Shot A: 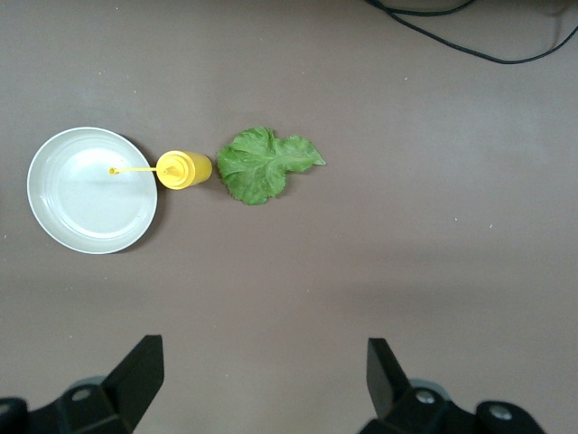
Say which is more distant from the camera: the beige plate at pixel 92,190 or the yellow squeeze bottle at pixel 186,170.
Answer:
The beige plate.
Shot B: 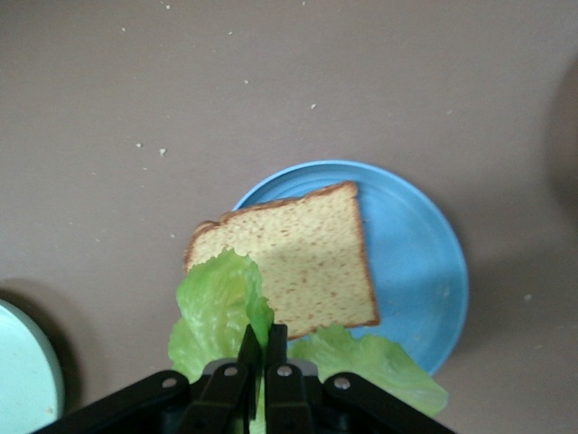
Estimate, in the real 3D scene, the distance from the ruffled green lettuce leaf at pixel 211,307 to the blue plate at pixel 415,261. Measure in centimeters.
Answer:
17.3cm.
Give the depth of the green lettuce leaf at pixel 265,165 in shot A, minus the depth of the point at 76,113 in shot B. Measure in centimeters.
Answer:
22.2cm.
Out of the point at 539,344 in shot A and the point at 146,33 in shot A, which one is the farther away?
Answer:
The point at 539,344 in shot A.
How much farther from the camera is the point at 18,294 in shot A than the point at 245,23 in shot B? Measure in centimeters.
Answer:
29.5cm.
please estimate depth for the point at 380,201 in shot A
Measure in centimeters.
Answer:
58.8cm.
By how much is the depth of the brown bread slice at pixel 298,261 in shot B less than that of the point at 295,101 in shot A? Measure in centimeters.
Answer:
28.9cm.
